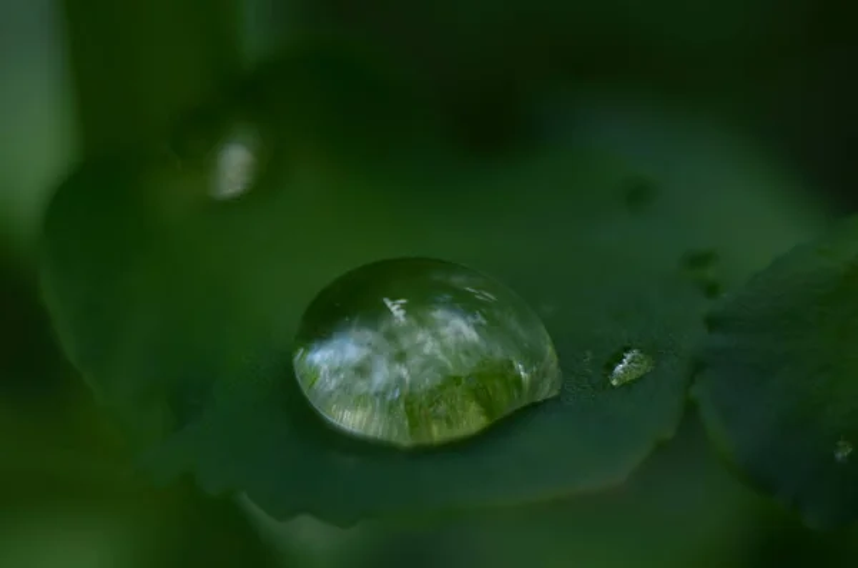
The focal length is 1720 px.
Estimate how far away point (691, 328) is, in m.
0.046
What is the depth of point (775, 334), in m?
0.044
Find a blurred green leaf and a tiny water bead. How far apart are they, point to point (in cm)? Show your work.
Blurred green leaf: at (301, 225), depth ≈ 5.1 cm
Tiny water bead: at (422, 354), depth ≈ 4.4 cm
Offset in the image plane ≈ 0.5 cm
Depth offset = 5.1 - 4.4 = 0.7 cm
Distance = √(offset in the image plane² + depth offset²) = √(0.5² + 0.7²) = 0.9 cm
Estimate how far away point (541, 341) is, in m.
0.045
